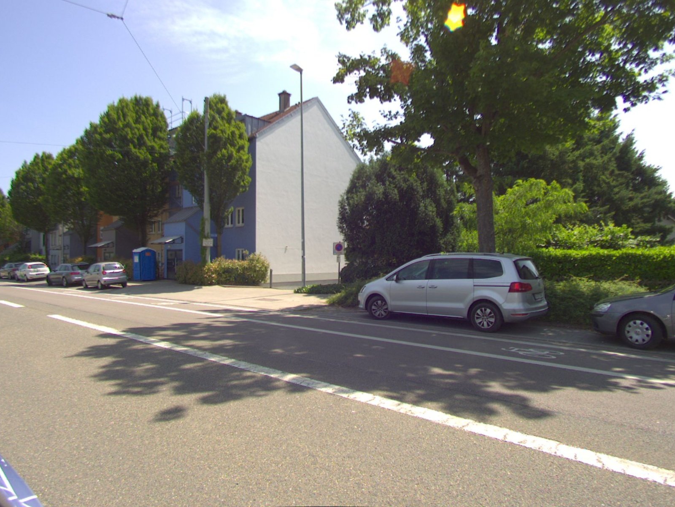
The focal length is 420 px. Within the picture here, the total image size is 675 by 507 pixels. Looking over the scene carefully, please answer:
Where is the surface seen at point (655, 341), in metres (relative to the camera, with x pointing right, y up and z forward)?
(5.46, -1.46, 7.36)

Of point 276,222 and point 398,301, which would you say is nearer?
point 398,301

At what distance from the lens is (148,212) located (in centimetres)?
3175

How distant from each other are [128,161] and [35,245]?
33919 millimetres

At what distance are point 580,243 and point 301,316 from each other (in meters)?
12.7

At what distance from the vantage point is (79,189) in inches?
1456

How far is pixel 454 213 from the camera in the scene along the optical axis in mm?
19232

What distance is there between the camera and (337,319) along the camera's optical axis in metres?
11.5

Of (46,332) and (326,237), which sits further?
(326,237)

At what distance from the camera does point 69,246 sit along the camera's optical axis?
42298 millimetres

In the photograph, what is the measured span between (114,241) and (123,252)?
1.15 m

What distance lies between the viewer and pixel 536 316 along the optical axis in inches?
347

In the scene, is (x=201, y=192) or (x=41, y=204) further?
(x=41, y=204)

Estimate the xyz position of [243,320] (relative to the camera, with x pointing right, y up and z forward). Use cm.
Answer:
(-241, -166, 1072)

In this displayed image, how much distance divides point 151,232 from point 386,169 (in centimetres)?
2539

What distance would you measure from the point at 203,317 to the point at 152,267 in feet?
65.2

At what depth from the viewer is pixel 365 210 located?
58.6 feet

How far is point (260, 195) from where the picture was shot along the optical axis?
89.4ft

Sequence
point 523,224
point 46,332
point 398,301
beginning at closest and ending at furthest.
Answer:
point 46,332
point 398,301
point 523,224

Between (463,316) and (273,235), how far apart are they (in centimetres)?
1997

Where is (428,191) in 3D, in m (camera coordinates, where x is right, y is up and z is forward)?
(3.96, 2.62, 18.39)

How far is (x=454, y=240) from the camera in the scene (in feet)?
62.0

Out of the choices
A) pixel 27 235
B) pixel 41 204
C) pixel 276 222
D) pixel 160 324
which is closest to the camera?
pixel 160 324
